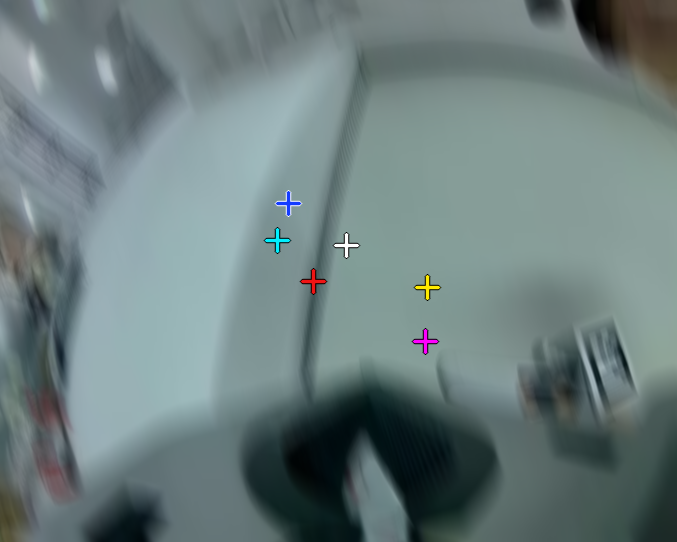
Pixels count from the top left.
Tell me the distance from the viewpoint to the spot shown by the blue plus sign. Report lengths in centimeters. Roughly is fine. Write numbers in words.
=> thirty-nine centimetres
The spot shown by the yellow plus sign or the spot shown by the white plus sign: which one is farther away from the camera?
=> the spot shown by the white plus sign
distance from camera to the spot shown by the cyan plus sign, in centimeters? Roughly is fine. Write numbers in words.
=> thirty-seven centimetres
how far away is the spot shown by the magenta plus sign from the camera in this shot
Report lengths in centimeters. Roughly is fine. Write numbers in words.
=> thirty-five centimetres
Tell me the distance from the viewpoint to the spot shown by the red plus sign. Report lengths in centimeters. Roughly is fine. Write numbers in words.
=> forty-nine centimetres
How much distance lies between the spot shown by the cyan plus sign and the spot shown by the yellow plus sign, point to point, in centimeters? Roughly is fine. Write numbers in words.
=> thirty centimetres
